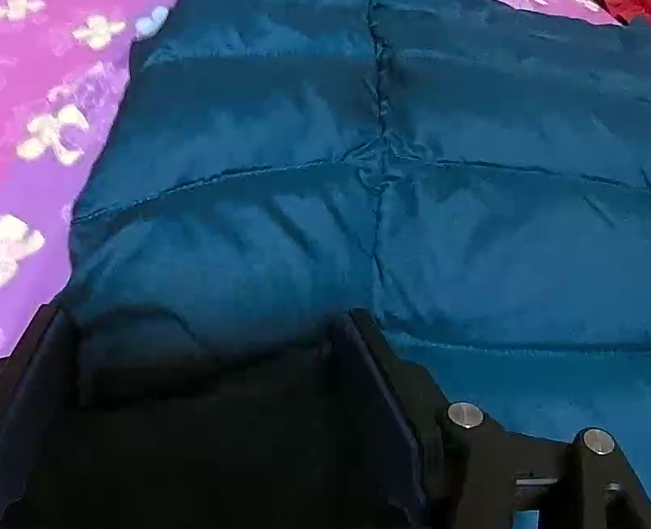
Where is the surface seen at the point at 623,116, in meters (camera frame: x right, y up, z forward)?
(0.124, 0.052, 0.167)

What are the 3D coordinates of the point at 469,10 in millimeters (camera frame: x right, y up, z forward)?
(74, 114, 205)

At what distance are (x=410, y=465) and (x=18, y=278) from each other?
0.18 m

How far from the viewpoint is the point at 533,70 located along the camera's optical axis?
179 millimetres

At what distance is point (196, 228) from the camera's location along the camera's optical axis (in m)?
0.12

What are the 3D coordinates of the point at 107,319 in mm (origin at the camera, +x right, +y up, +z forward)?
(-50, -14, 108)

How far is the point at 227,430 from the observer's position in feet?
0.35

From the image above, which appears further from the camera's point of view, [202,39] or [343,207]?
[202,39]

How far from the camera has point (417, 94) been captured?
0.16 meters

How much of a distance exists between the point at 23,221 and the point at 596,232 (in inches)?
9.05

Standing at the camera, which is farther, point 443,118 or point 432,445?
point 443,118

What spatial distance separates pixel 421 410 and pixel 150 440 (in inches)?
2.37

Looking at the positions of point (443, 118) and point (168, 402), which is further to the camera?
point (443, 118)

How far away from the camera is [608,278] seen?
5.23 inches

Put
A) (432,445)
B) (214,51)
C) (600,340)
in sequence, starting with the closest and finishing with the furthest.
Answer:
1. (432,445)
2. (600,340)
3. (214,51)

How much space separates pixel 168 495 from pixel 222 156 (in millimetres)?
88

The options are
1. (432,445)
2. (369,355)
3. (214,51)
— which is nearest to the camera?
(432,445)

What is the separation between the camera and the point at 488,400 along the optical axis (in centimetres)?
12.0

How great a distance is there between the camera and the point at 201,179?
12.6 centimetres

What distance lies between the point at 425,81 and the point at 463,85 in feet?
0.05

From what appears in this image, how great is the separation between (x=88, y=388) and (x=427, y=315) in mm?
87

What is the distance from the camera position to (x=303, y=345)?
0.396 feet

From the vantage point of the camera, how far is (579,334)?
0.13 meters
